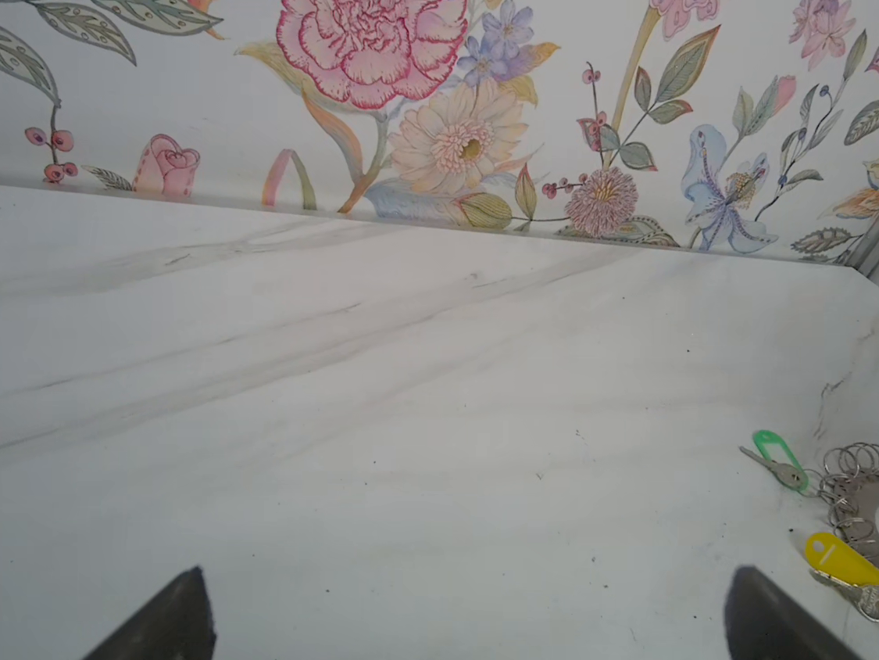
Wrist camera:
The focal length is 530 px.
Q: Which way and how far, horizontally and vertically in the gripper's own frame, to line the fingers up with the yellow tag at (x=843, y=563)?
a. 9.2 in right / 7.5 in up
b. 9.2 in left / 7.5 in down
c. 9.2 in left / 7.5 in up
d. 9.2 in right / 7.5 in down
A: d. 9.2 in right / 7.5 in down
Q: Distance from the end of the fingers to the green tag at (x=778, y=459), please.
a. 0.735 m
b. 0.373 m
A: b. 0.373 m
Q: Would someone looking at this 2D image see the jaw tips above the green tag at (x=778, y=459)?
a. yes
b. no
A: b. no
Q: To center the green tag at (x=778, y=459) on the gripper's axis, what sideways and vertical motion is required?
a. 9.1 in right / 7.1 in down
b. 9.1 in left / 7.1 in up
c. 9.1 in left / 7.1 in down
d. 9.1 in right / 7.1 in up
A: a. 9.1 in right / 7.1 in down
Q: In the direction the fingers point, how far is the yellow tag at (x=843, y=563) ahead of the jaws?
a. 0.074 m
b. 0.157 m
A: b. 0.157 m
